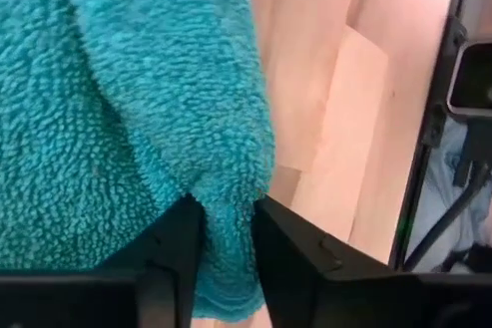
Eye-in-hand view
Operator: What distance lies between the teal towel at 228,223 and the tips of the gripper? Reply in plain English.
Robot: Measured at the fingertips, my distance to the teal towel at 228,223 is 0.6 inches.
